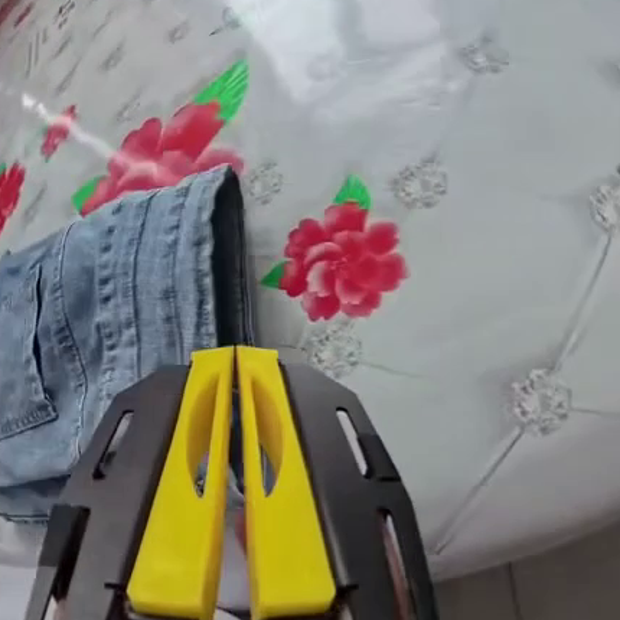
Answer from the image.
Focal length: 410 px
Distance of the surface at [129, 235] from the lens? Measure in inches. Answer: 10.3in.
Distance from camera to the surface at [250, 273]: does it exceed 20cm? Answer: Yes.
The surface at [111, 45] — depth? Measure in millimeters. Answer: 495mm.
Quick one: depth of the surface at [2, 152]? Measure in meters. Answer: 0.586m.
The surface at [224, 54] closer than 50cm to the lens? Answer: Yes.
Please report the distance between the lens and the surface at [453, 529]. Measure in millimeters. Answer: 215mm.
